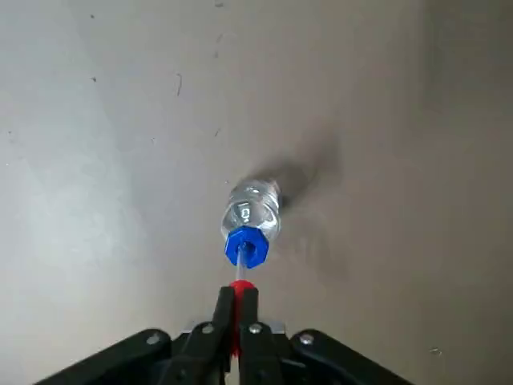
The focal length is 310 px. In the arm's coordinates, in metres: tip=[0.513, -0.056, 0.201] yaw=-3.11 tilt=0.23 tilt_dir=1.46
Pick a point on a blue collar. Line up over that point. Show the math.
Blue collar: at (244, 246)
Spot straight below the gripper: (253, 201)
Error right in the picture ≈ -0.005 m
Error up in the picture ≈ -0.018 m
Picture right, in the arm's axes = (cos(yaw), sin(yaw)) = (cos(-3.11), sin(-3.11)) = (-1.000, -0.032)
Picture up, in the arm's axes = (-sin(yaw), cos(yaw)) = (0.032, -1.000)
Move = error right × picture right + error up × picture up = -0.005 × (-1.000, -0.032) + (-0.018) × (0.032, -1.000) = (0.004, 0.018) m
Goal = tip + move = (0.513, -0.056) + (0.004, 0.018) = (0.517, -0.038) m
Length of the move = √(0.004² + 0.018²) = 0.018 m
Lined up to begin with (within 0.02 m)? 0.018 < 0.02, so yes
